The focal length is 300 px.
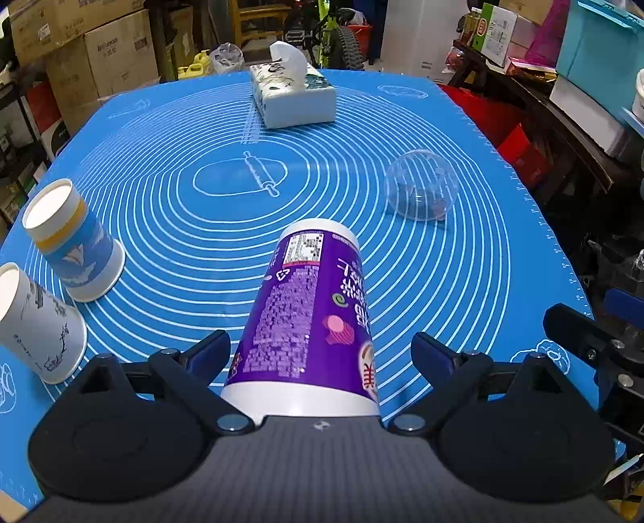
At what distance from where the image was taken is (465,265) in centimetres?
23.1

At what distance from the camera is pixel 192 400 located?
0.213 ft

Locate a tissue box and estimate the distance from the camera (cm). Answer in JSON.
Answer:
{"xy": [292, 95], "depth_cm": 30.6}

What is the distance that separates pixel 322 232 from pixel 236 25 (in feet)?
6.56

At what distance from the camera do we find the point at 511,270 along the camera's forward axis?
0.756 ft

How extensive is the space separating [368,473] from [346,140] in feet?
1.11

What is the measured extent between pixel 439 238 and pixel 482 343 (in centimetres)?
9.9

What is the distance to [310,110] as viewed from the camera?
32.9 cm

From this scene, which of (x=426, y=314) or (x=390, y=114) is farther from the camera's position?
(x=390, y=114)

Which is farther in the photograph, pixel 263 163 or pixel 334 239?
pixel 263 163

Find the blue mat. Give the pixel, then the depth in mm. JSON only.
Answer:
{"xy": [201, 132], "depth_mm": 336}

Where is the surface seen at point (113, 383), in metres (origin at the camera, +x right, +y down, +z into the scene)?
(-0.060, 0.035, 0.066)

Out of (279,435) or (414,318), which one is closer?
(279,435)

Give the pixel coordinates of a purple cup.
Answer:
(309, 317)

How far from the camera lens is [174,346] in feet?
0.59

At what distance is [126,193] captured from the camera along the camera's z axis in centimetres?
26.7

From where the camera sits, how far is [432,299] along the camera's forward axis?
8.31 inches

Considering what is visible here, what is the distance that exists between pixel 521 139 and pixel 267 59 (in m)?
1.89

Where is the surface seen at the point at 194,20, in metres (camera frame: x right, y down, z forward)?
(-0.733, -1.387, 1.180)

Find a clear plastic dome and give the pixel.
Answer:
(421, 185)

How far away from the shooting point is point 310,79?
1.039ft
